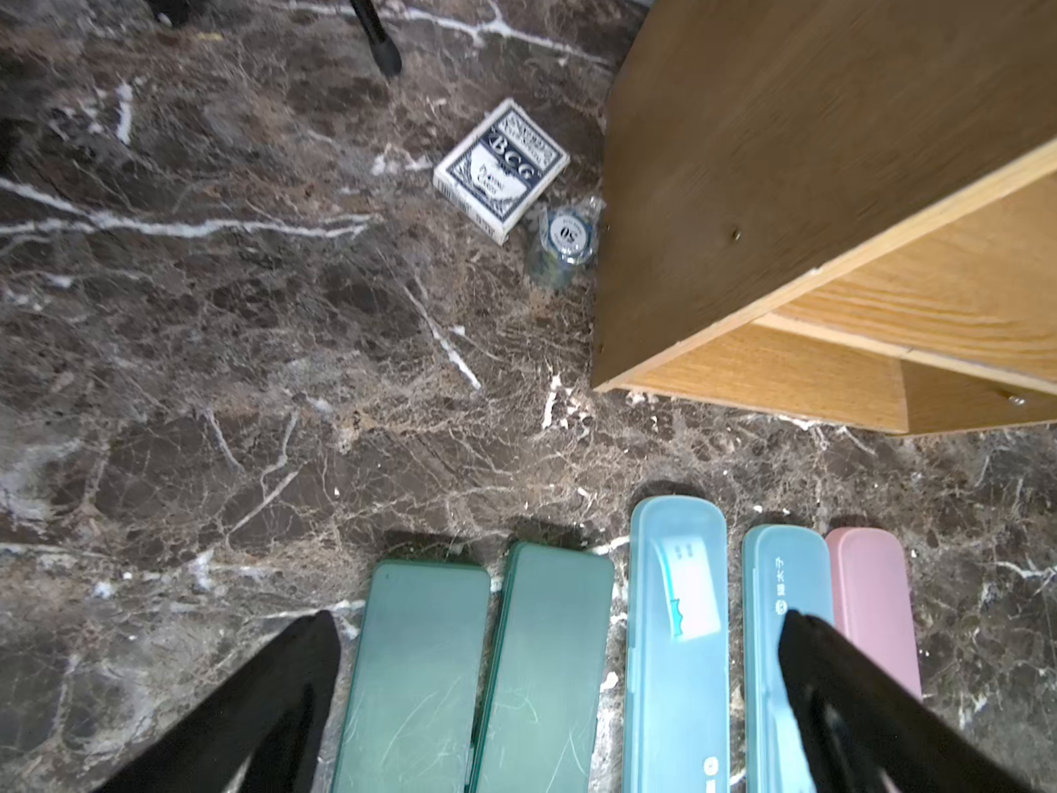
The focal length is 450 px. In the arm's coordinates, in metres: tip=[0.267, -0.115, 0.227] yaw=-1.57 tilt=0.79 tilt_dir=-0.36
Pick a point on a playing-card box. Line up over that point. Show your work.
Playing-card box: pixel (499, 170)
Spot straight below the gripper: (458, 551)
Gap right in the picture ≈ 0.013 m
Gap up in the picture ≈ 0.258 m
Picture right, in the arm's axes = (cos(yaw), sin(yaw)) = (cos(-1.57), sin(-1.57)) = (0.001, -1.000)
Picture up, in the arm's axes = (-sin(yaw), cos(yaw)) = (1.000, 0.001)
Move = gap right × picture right + gap up × picture up = 0.013 × (0.001, -1.000) + 0.258 × (1.000, 0.001) = (0.258, -0.013) m
Goal = tip + move = (0.267, -0.115) + (0.258, -0.013) = (0.525, -0.128) m
Length of the move = √(0.258² + (-0.013)²) = 0.258 m
Already lined up (within 0.02 m)? 0.258 ≥ 0.02, so no
